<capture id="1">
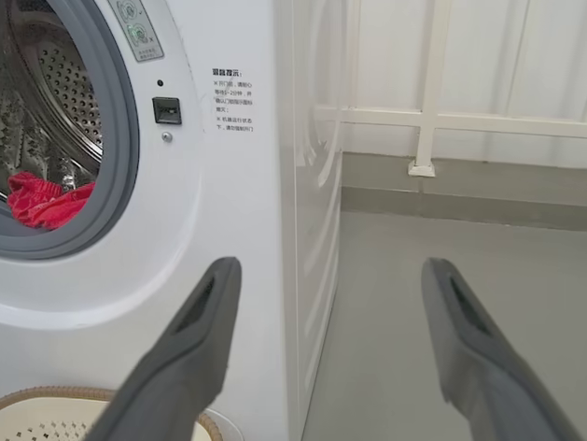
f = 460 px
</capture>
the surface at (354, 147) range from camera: 138.6 cm
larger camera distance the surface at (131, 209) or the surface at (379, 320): the surface at (379, 320)
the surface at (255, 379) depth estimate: 48.8 cm
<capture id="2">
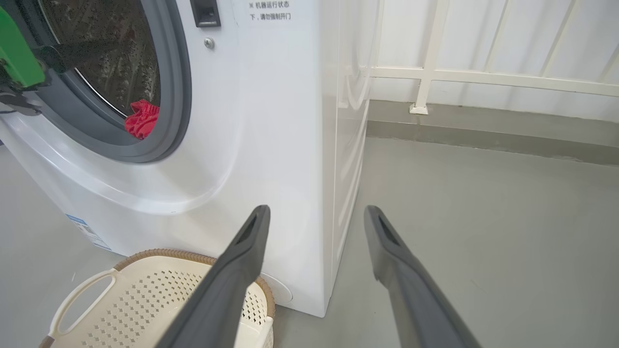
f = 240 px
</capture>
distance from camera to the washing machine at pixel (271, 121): 20.5 cm
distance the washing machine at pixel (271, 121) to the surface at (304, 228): 13.2 cm
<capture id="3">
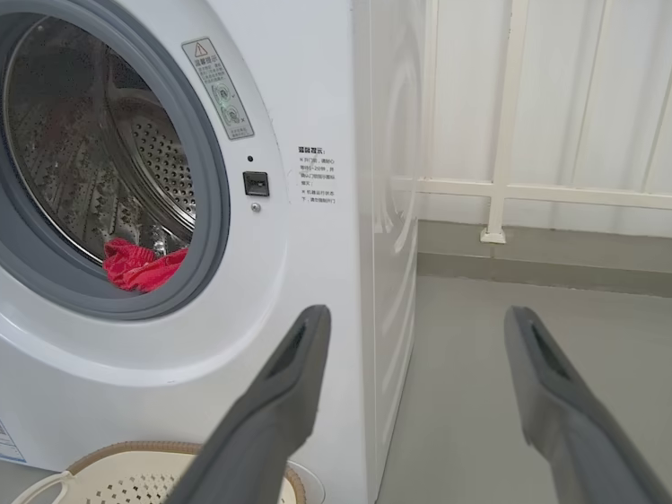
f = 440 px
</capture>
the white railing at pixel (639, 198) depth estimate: 113.5 cm
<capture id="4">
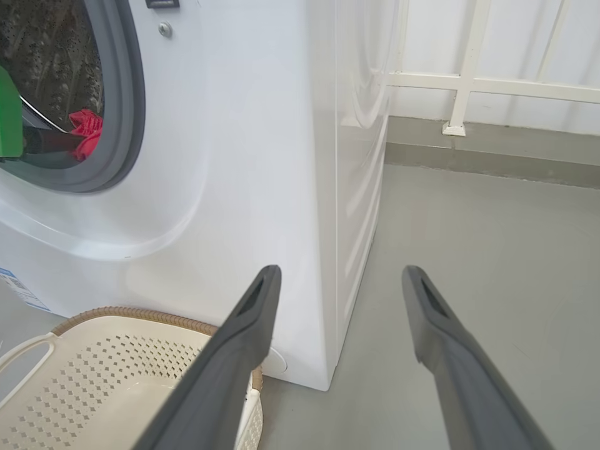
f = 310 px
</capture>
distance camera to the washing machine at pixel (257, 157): 22.1 cm
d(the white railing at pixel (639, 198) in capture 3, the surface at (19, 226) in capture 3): 134.4 cm
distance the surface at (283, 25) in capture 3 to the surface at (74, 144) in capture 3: 60.1 cm
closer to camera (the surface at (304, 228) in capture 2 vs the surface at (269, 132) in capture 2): the surface at (269, 132) in capture 2
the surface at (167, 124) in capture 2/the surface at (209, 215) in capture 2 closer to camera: the surface at (167, 124) in capture 2
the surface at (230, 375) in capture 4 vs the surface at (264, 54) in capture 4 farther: the surface at (264, 54) in capture 4
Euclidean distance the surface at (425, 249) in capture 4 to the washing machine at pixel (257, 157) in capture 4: 56.3 cm
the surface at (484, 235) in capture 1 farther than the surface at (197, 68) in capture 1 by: 78.4 cm
